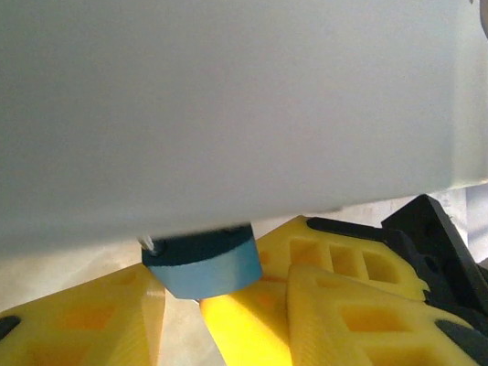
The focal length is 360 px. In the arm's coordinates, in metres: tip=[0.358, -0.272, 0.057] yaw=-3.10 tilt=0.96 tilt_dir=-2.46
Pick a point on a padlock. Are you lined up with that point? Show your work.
Padlock: pixel (202, 265)
Spot straight below the gripper: (133, 257)
Offset right in the image ~ -0.017 m (measured in the arm's xy plane; from this camera angle, the point appears right of the landing spot)
Offset up in the image ~ 0.009 m (measured in the arm's xy plane; from this camera angle, the point appears below the landing spot)
Image right, in the arm's axes = (cos(yaw), sin(yaw)) = (cos(-3.10), sin(-3.10)) = (-0.999, -0.042)
Image up, in the arm's axes = (-sin(yaw), cos(yaw)) = (0.042, -0.999)
Move = offset right * image right + offset up * image up = -0.017 * (-0.999, -0.042) + 0.009 * (0.042, -0.999) = (0.017, -0.008) m
Goal = tip + move = (0.358, -0.272) + (0.017, -0.008) = (0.375, -0.280) m
Distance to move = sqrt(0.017**2 + (-0.008)**2) = 0.019 m
Lined up (within 0.02 m)? 0.019 < 0.02, so yes
